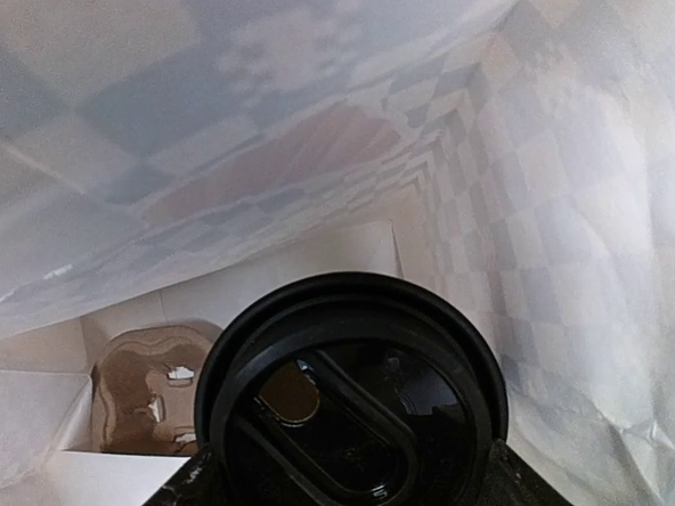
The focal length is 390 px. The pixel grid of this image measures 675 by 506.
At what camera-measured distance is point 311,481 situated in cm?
8.6

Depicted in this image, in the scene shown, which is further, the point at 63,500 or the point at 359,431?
the point at 63,500

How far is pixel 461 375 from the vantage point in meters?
0.085

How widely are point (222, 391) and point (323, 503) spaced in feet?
0.127

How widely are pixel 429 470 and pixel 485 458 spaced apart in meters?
0.015

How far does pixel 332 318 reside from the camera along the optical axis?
3.46 inches

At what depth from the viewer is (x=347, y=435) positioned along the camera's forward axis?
90mm

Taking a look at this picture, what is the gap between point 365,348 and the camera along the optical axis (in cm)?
8.8

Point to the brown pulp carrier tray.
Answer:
(137, 389)

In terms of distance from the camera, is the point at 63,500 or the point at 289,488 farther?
the point at 63,500

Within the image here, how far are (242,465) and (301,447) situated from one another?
0.016m

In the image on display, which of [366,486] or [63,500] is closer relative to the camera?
[366,486]

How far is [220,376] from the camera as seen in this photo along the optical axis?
0.311 feet

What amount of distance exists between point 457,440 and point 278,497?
48 millimetres

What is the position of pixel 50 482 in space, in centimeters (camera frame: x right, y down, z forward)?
(-23.0, 18.1, 21.1)

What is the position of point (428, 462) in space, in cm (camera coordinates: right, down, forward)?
(2.3, 5.3, 8.6)

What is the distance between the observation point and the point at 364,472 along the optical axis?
3.44 inches

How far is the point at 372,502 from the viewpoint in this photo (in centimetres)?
8.5
